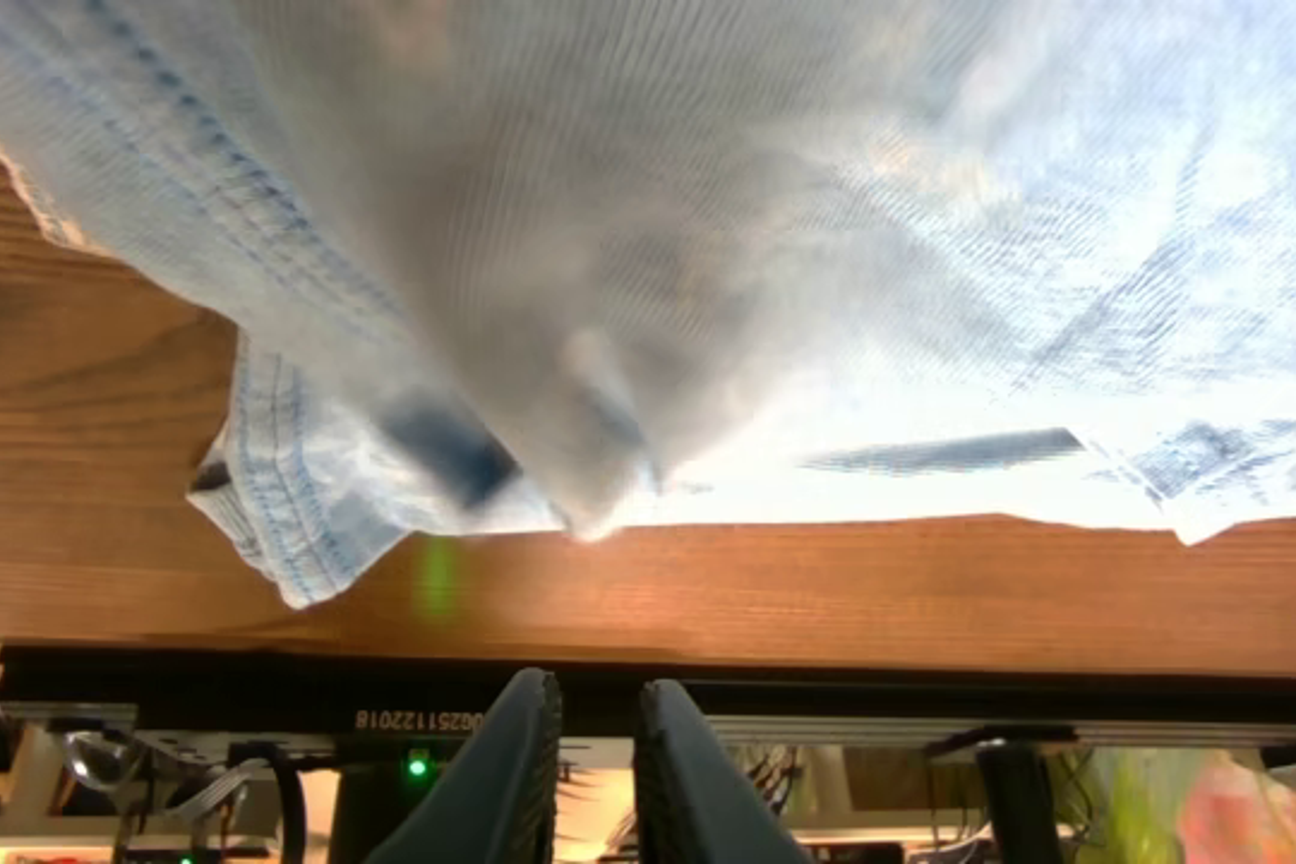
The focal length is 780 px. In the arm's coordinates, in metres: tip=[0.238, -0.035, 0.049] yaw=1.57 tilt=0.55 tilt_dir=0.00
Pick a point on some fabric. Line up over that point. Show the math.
Fabric: pixel (656, 260)
Spot straight below the gripper: (597, 473)
Offset right in the picture ≈ 0.007 m
Offset up in the picture ≈ 0.034 m
Picture right, in the arm's axes = (cos(yaw), sin(yaw)) = (cos(1.57), sin(1.57)) = (0.001, 1.000)
Picture up, in the arm's axes = (-sin(yaw), cos(yaw)) = (-1.000, 0.001)
Move = offset right × picture right + offset up × picture up = 0.007 × (0.001, 1.000) + 0.034 × (-1.000, 0.001) = (-0.034, 0.007) m
Goal = tip + move = (0.238, -0.035) + (-0.034, 0.007) = (0.204, -0.028) m
Length of the move = √((-0.034)² + 0.007²) = 0.035 m
Lined up already (within 0.02 m)? 0.035 ≥ 0.02, so no
